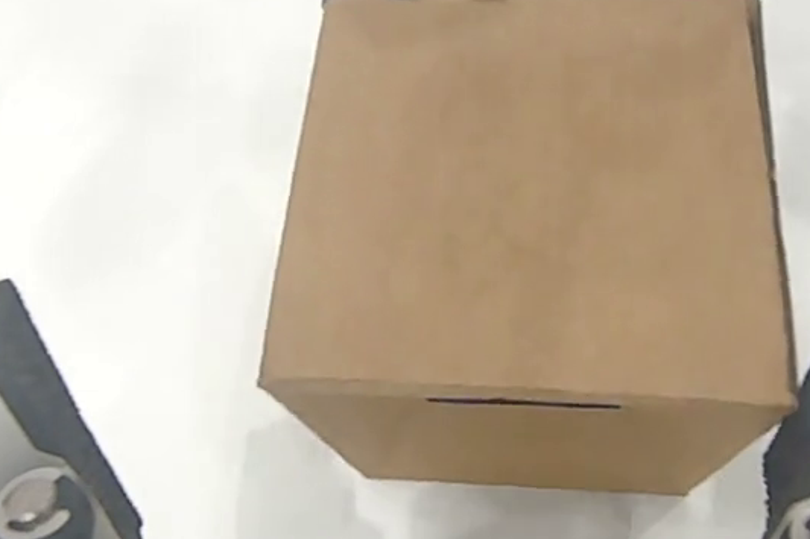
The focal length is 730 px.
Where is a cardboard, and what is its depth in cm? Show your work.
Pixel: (531, 278)
Opposite edges: (289, 206), (775, 202)
Size in pixels = √((775 − 289)² + (206 − 202)²) = 486 px
True size ≈ 7.8 cm
Distance from the camera = focal length × true size ÷ size in pixels = 730 × 7.8 ÷ 486 = 11.7 cm
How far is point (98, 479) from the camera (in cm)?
9.3
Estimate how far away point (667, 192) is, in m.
0.114
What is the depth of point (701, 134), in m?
0.117
